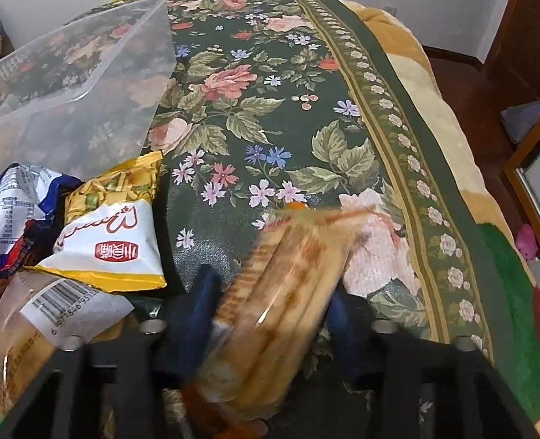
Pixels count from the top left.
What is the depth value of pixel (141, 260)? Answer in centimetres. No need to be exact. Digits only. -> 10
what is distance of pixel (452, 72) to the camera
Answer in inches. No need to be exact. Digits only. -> 53
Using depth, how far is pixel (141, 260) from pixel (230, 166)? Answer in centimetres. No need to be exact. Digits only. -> 8
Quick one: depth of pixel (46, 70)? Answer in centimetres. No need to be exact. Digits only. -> 20
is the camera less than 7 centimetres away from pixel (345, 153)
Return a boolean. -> False
